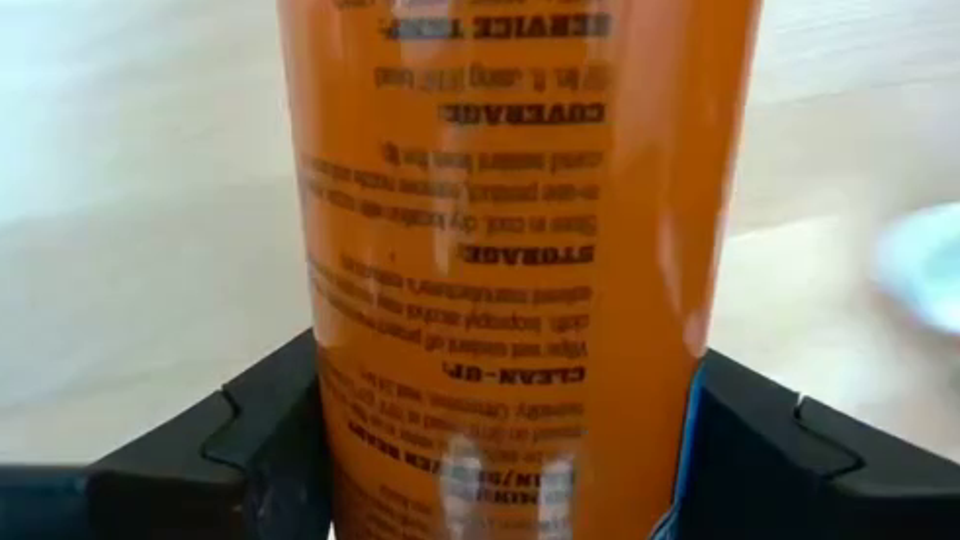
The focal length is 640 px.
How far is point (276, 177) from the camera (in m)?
0.18
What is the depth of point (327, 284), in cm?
7.0
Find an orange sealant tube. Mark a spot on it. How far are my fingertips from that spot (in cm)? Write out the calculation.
Where the fingertips would meet: at (465, 341), depth ≈ 11.0 cm
Orange sealant tube: at (521, 6), depth ≈ 5.1 cm
Forward = object depth - fingertip depth = 5.1 - 11.0 = -5.9 cm
Right of the fingertips ≈ -0.1 cm
Down from the fingertips ≈ -3.7 cm
Distance = √(forward² + right² + down²) = √((-5.9)² + (-0.1)² + (-3.7)²) = 7.0 cm
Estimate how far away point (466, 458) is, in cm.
6.4
